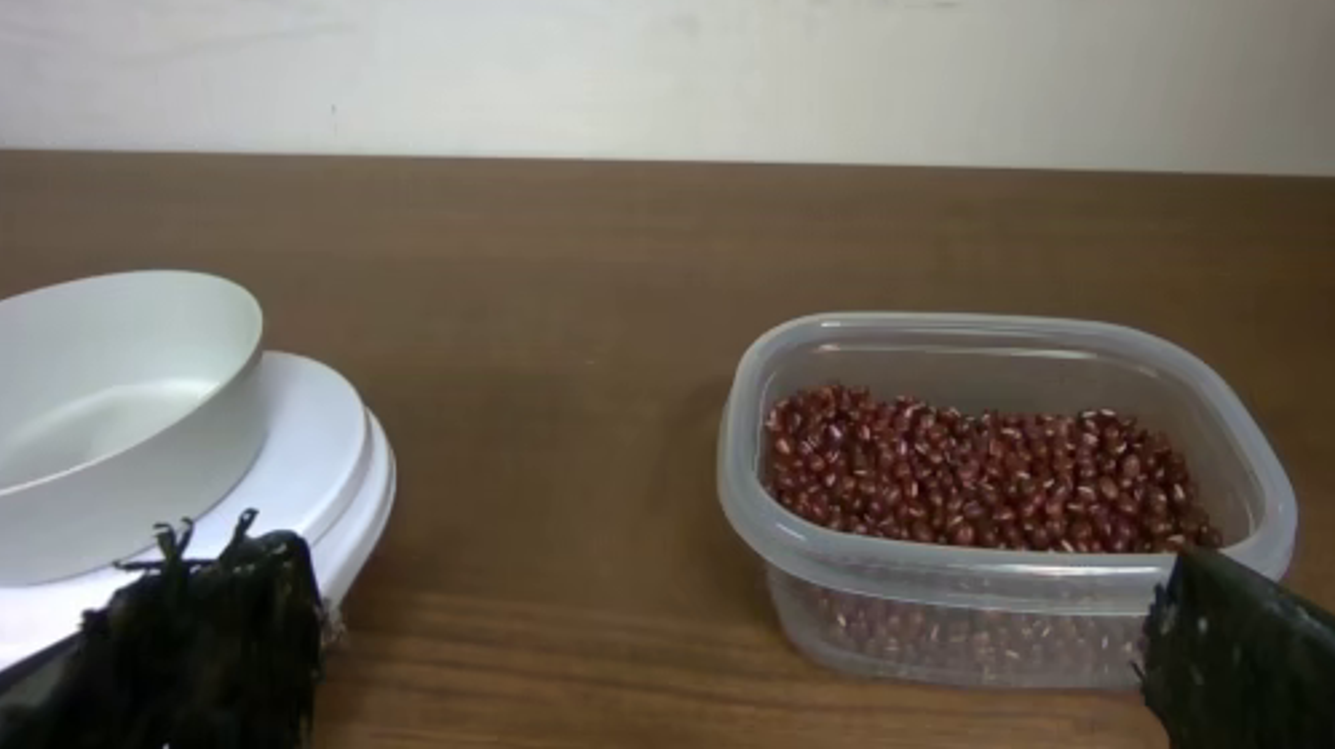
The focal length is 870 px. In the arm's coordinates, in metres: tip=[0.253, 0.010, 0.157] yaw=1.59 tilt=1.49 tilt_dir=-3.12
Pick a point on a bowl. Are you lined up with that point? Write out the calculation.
Bowl: at (78, 413)
Where the gripper would land if lowered vertically: below the picture
Offset right in the picture ≈ -0.250 m
Offset up in the picture ≈ 0.184 m
Picture right, in the arm's axes = (cos(yaw), sin(yaw)) = (cos(1.59), sin(1.59)) = (-0.019, 1.000)
Picture up, in the arm's axes = (-sin(yaw), cos(yaw)) = (-1.000, -0.019)
Move = offset right × picture right + offset up × picture up = -0.250 × (-0.019, 1.000) + 0.184 × (-1.000, -0.019) = (-0.179, -0.253) m
New position = tip + move = (0.253, 0.010) + (-0.179, -0.253) = (0.074, -0.243) m
Distance to move = √((-0.179)² + (-0.253)²) = 0.310 m
Lined up (within 0.02 m)? 0.310 ≥ 0.02, so no
